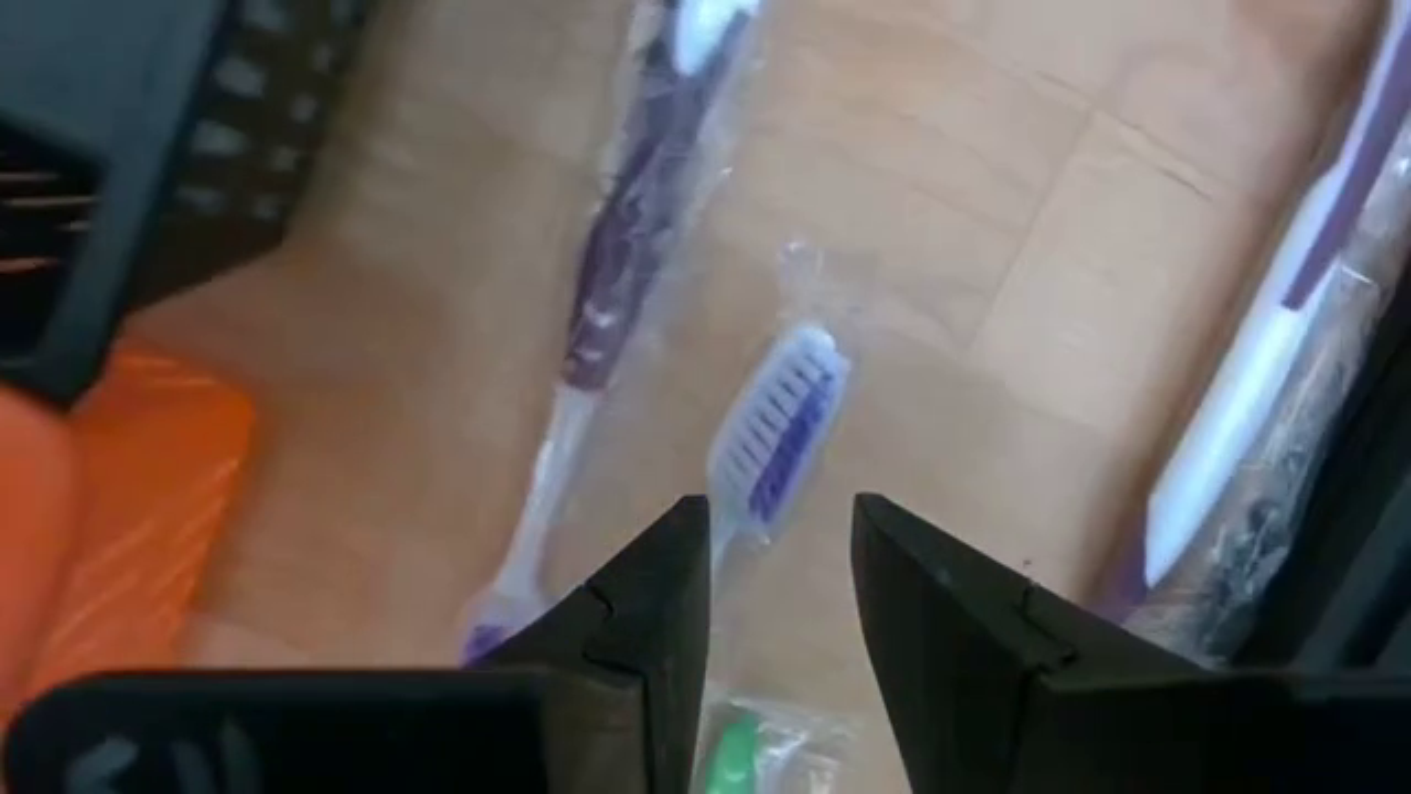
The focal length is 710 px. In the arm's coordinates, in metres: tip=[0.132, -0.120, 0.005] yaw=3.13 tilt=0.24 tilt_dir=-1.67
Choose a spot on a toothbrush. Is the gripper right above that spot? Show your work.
Toothbrush: at (1257, 365)
Where the gripper would land: (769, 501)
Gap right in the image ≈ 0.080 m
Gap up in the image ≈ 0.023 m
Image right, in the arm's axes = (cos(yaw), sin(yaw)) = (cos(3.13), sin(3.13)) = (-1.000, 0.012)
Image up, in the arm's axes = (-sin(yaw), cos(yaw)) = (-0.012, -1.000)
Move = gap right × image right + gap up × image up = 0.080 × (-1.000, 0.012) + 0.023 × (-0.012, -1.000) = (-0.080, -0.022) m
New position = tip + move = (0.132, -0.120) + (-0.080, -0.022) = (0.052, -0.142) m
Length of the move = √((-0.080)² + (-0.022)²) = 0.083 m
Lined up (within 0.02 m)? 0.083 ≥ 0.02, so no
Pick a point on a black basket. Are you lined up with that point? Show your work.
Black basket: at (168, 95)
Where the gripper would land: (769, 501)
Gap right in the image ≈ -0.058 m
Gap up in the image ≈ 0.050 m
Image right, in the arm's axes = (cos(yaw), sin(yaw)) = (cos(3.13), sin(3.13)) = (-1.000, 0.012)
Image up, in the arm's axes = (-sin(yaw), cos(yaw)) = (-0.012, -1.000)
Move = gap right × image right + gap up × image up = -0.058 × (-1.000, 0.012) + 0.050 × (-0.012, -1.000) = (0.057, -0.051) m
New position = tip + move = (0.132, -0.120) + (0.057, -0.051) = (0.189, -0.171) m
Length of the move = √(0.057² + (-0.051)²) = 0.076 m
Lined up (within 0.02 m)? 0.076 ≥ 0.02, so no
